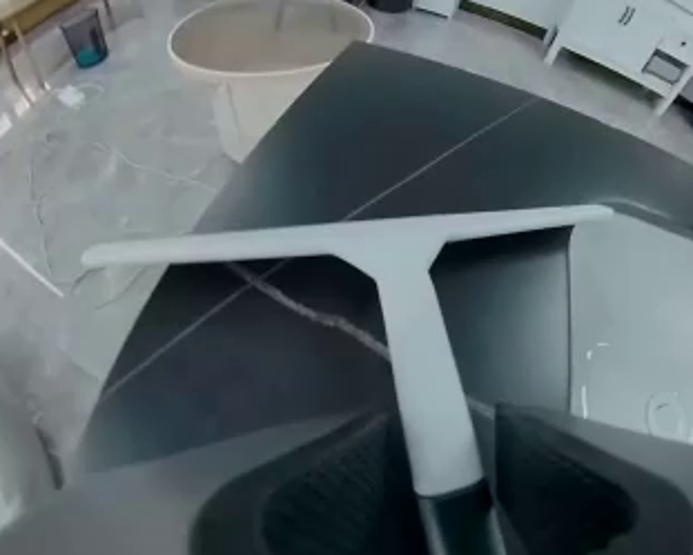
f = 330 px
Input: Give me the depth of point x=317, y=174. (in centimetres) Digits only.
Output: 17.5
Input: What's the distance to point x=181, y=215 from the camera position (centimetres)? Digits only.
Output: 108.5
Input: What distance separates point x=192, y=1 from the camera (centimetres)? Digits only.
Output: 190.8
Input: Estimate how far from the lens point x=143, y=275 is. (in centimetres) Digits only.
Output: 95.8
